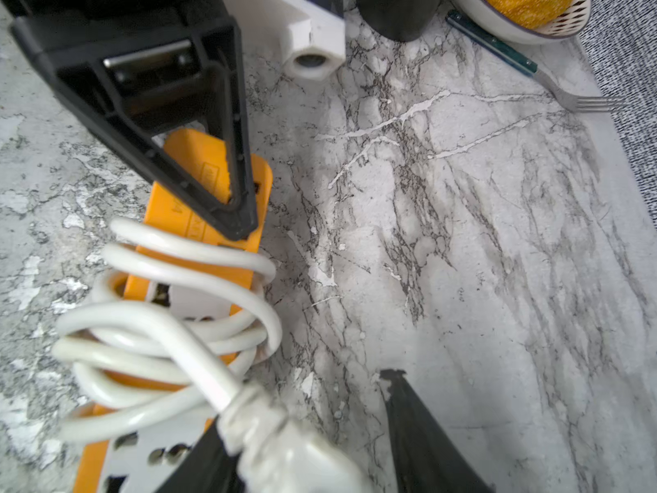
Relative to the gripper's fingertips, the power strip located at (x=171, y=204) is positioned 71 mm to the left, 45 mm up and 55 mm forward.
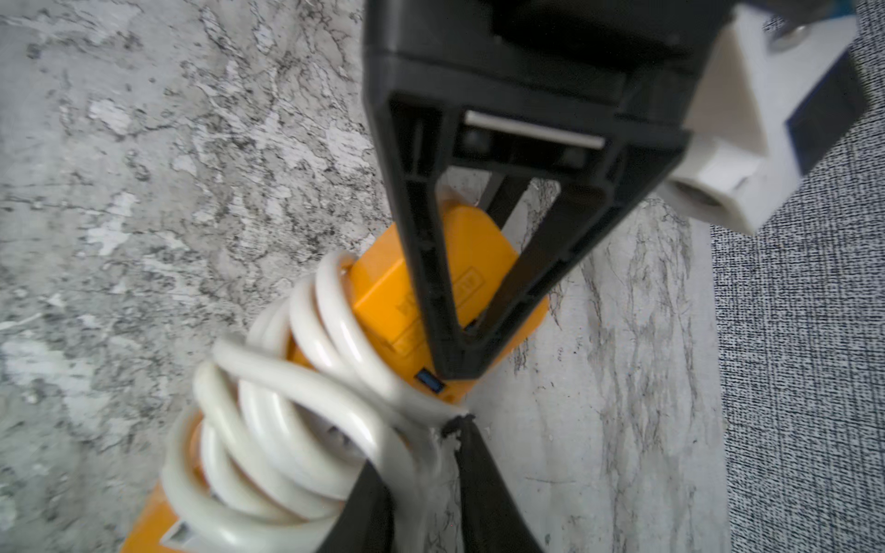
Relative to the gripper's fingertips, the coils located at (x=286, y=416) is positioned 37 mm to the left, 23 mm up and 9 mm back.
